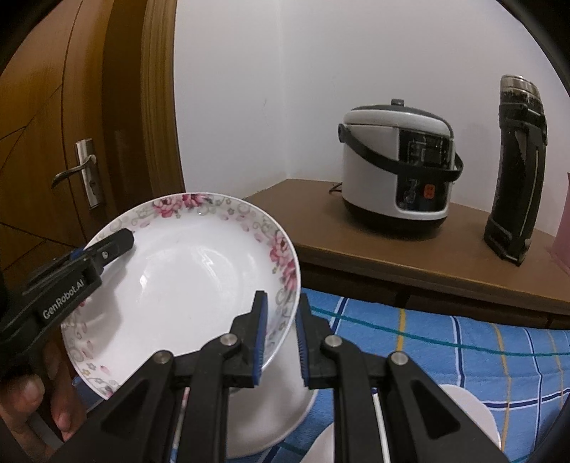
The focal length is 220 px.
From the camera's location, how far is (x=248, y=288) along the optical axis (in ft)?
0.479

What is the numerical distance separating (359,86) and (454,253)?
50.6 centimetres

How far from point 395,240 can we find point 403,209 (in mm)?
51

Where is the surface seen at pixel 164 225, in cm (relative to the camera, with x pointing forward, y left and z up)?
(17.7, 10.4, 1.6)

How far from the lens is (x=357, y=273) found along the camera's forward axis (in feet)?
0.923

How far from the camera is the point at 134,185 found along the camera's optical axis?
31.4 centimetres

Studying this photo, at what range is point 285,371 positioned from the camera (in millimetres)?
179

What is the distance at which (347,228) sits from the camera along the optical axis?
0.348m

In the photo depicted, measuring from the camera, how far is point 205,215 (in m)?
0.183

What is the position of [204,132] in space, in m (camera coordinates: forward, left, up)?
(0.354, 0.140, 0.208)

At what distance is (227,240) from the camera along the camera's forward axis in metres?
0.173

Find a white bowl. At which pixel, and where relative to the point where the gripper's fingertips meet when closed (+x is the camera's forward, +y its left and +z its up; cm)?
(264, 420), offset (0.6, 1.3, -11.1)

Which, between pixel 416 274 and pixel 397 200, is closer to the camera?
pixel 416 274

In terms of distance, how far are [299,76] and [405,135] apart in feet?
1.577

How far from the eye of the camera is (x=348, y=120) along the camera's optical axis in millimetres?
298

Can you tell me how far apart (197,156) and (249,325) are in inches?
14.15

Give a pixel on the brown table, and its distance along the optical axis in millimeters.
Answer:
(321, 228), 353 millimeters

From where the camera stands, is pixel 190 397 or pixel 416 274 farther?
pixel 416 274

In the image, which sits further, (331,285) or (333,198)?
(333,198)
